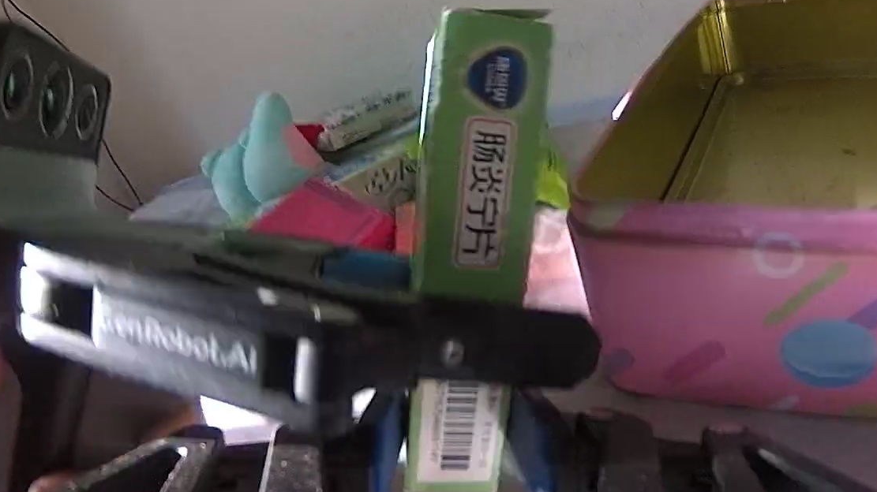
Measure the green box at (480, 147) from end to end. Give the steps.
Physical size ≈ 5.2 cm
Edge pixels: (468, 296), (492, 11)
Apparent size = √((492 − 468)² + (296 − 11)²) = 286 px
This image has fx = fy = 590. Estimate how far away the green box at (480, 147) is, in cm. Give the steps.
Depth = focal length × physical size ÷ apparent size = 590 × 5.2 ÷ 286 = 10.7 cm
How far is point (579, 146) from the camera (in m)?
0.373
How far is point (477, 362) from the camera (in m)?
0.110
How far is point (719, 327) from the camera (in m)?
0.152
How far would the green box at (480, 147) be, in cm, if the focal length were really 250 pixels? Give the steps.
Depth = focal length × physical size ÷ apparent size = 250 × 5.2 ÷ 286 = 4.5 cm
